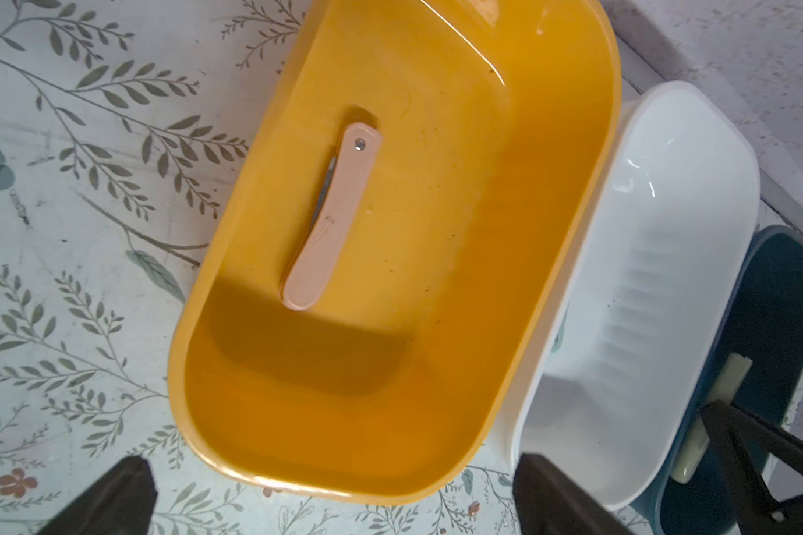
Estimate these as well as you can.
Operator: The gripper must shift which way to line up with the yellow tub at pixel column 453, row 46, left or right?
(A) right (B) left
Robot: A
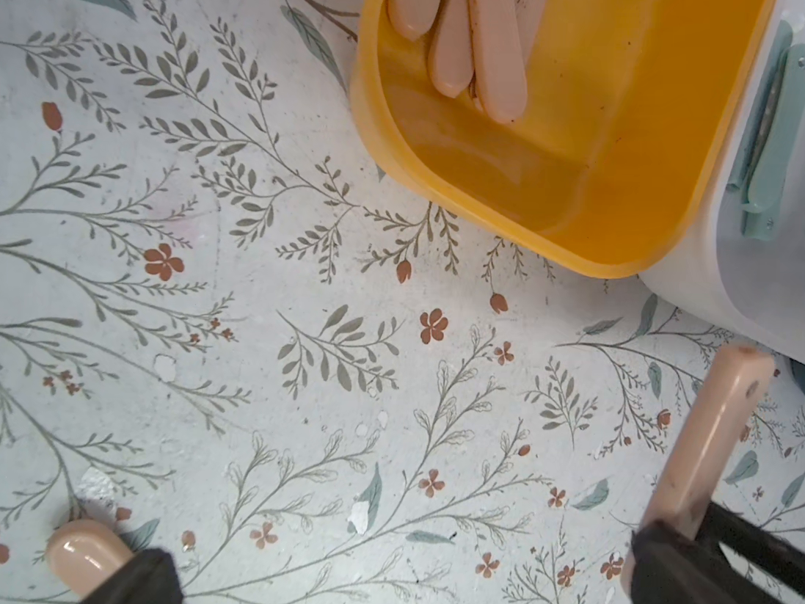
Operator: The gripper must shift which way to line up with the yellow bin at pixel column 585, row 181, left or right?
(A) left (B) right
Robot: B
